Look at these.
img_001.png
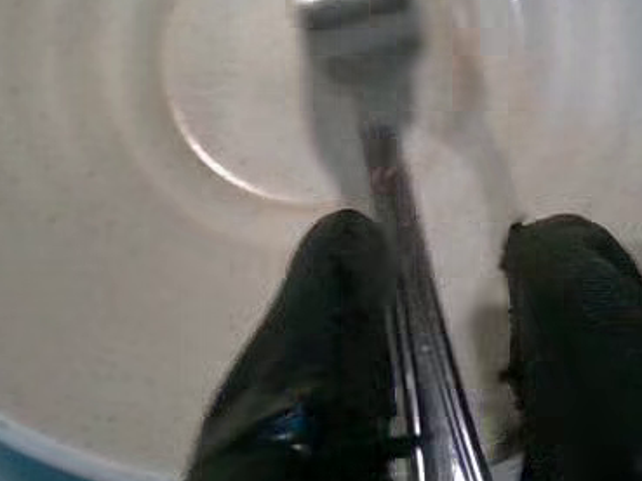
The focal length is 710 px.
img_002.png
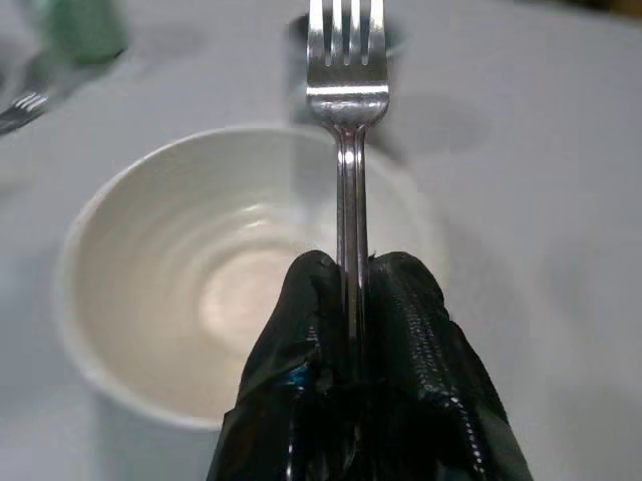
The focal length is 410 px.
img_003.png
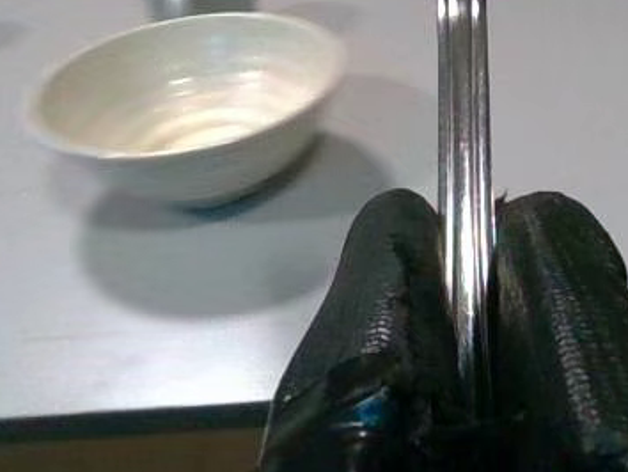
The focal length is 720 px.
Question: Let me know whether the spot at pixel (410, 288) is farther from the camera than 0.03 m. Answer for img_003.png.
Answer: Yes.

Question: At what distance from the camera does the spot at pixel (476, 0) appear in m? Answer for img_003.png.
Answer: About 0.106 m.

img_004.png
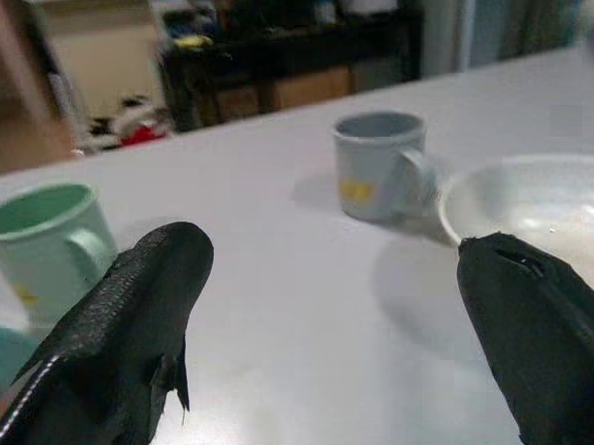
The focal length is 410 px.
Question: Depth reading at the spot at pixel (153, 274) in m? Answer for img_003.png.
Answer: About 0.338 m.

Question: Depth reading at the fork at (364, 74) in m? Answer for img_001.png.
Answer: About 0.147 m.

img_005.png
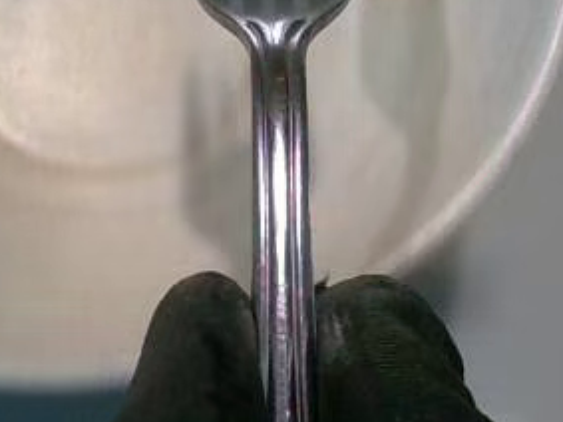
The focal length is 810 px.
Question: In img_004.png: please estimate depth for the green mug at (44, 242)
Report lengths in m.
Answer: About 0.248 m.

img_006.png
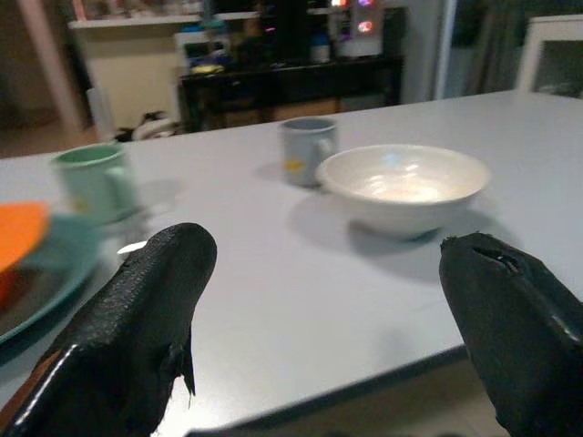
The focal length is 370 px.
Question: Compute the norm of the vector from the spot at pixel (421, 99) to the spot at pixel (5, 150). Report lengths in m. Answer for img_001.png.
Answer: About 0.081 m.

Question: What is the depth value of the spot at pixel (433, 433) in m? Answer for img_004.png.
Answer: About 0.192 m.

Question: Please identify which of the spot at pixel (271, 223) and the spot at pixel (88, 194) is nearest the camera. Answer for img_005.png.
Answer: The spot at pixel (271, 223).

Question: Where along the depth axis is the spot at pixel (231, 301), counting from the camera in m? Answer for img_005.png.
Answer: About 0.087 m.

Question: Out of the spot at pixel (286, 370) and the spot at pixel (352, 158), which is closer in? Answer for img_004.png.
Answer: The spot at pixel (286, 370).

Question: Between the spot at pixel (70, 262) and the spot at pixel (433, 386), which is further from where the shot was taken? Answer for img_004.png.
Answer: The spot at pixel (70, 262).

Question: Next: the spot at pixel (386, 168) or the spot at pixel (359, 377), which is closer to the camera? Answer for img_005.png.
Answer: The spot at pixel (359, 377).

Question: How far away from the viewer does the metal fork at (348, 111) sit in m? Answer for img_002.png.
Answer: About 0.119 m.

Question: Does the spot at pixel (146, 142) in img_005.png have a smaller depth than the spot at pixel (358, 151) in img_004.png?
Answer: Yes.

